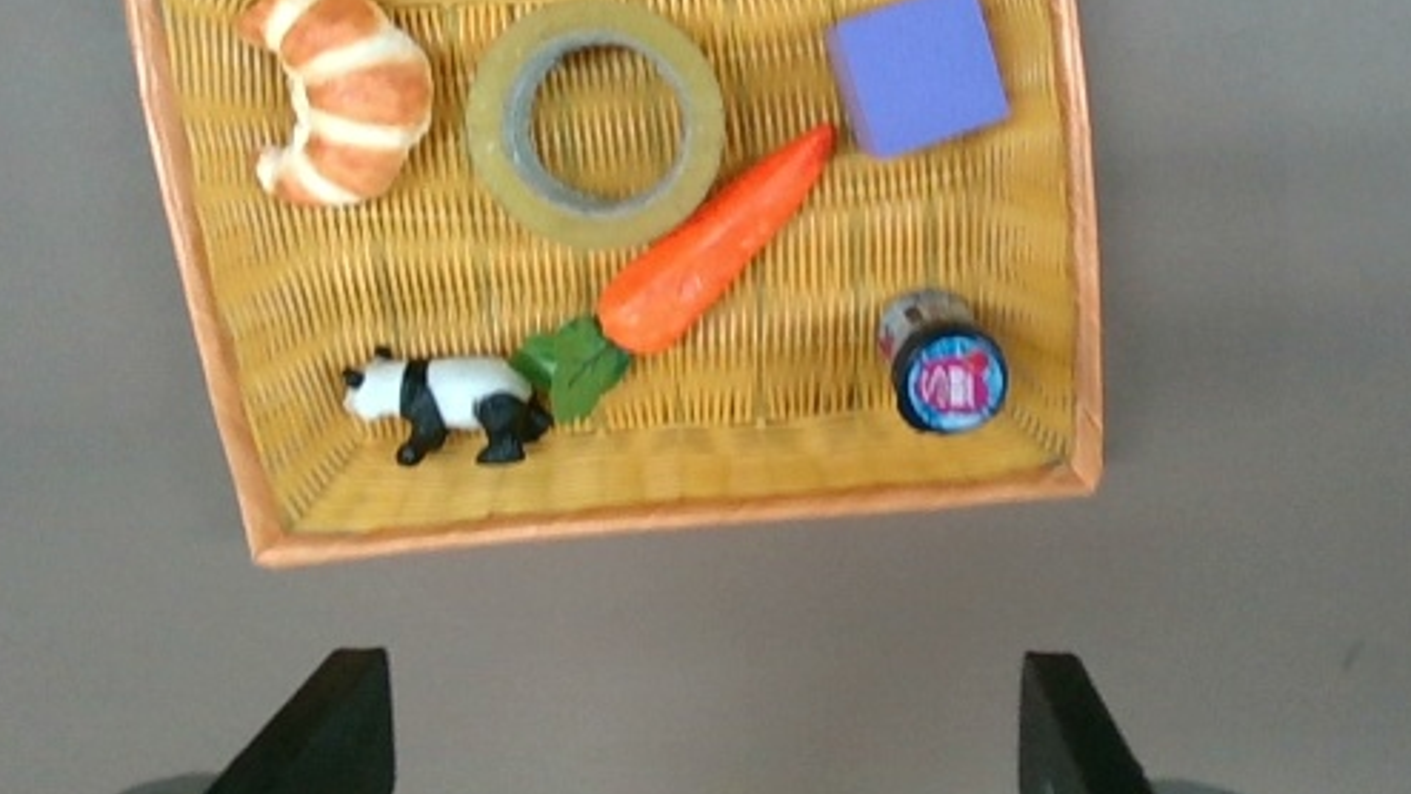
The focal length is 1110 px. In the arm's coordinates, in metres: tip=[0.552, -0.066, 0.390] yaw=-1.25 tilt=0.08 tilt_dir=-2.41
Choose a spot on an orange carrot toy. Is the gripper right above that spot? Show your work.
Orange carrot toy: pixel (646, 307)
Where the gripper would land: (729, 306)
Offset right in the picture ~ -0.038 m
Offset up in the picture ~ 0.007 m
Picture right, in the arm's axes = (cos(yaw), sin(yaw)) = (cos(-1.25), sin(-1.25)) = (0.315, -0.949)
Picture up, in the arm's axes = (-sin(yaw), cos(yaw)) = (0.949, 0.315)
Move = offset right * picture right + offset up * picture up = -0.038 * (0.315, -0.949) + 0.007 * (0.949, 0.315) = (-0.005, 0.038) m
Target = tip + move = (0.552, -0.066) + (-0.005, 0.038) = (0.547, -0.028) m
Distance to move = sqrt((-0.005)**2 + 0.038**2) = 0.038 m
Lined up (within 0.02 m)? 0.038 >= 0.02, so no
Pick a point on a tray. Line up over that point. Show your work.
Tray: pixel (761, 418)
Where the gripper would land: (729, 306)
Offset right in the picture ~ 0.014 m
Offset up in the picture ~ -0.057 m
Picture right, in the arm's axes = (cos(yaw), sin(yaw)) = (cos(-1.25), sin(-1.25)) = (0.315, -0.949)
Picture up, in the arm's axes = (-sin(yaw), cos(yaw)) = (0.949, 0.315)
Move = offset right * picture right + offset up * picture up = 0.014 * (0.315, -0.949) + (-0.057) * (0.949, 0.315) = (-0.050, -0.031) m
Target = tip + move = (0.552, -0.066) + (-0.050, -0.031) = (0.502, -0.097) m
Distance to move = sqrt((-0.050)**2 + (-0.031)**2) = 0.059 m
Lined up already (within 0.02 m)? 0.059 >= 0.02, so no
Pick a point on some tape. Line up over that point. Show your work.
Tape: pixel (572, 218)
Where the gripper would land: (729, 306)
Offset right in the picture ~ -0.068 m
Offset up in the picture ~ 0.049 m
Picture right, in the arm's axes = (cos(yaw), sin(yaw)) = (cos(-1.25), sin(-1.25)) = (0.315, -0.949)
Picture up, in the arm's axes = (-sin(yaw), cos(yaw)) = (0.949, 0.315)
Move = offset right * picture right + offset up * picture up = -0.068 * (0.315, -0.949) + 0.049 * (0.949, 0.315) = (0.025, 0.080) m
Target = tip + move = (0.552, -0.066) + (0.025, 0.080) = (0.577, 0.014) m
Distance to move = sqrt(0.025**2 + 0.080**2) = 0.084 m
Lined up already (within 0.02 m)? 0.084 >= 0.02, so no
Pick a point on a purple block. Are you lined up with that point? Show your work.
Purple block: pixel (915, 61)
Where the gripper would land: (729, 306)
Offset right in the picture ~ 0.082 m
Offset up in the picture ~ 0.114 m
Picture right, in the arm's axes = (cos(yaw), sin(yaw)) = (cos(-1.25), sin(-1.25)) = (0.315, -0.949)
Picture up, in the arm's axes = (-sin(yaw), cos(yaw)) = (0.949, 0.315)
Move = offset right * picture right + offset up * picture up = 0.082 * (0.315, -0.949) + 0.114 * (0.949, 0.315) = (0.134, -0.042) m
Target = tip + move = (0.552, -0.066) + (0.134, -0.042) = (0.686, -0.108) m
Distance to move = sqrt(0.134**2 + (-0.042)**2) = 0.140 m
Lined up (within 0.02 m)? 0.140 >= 0.02, so no
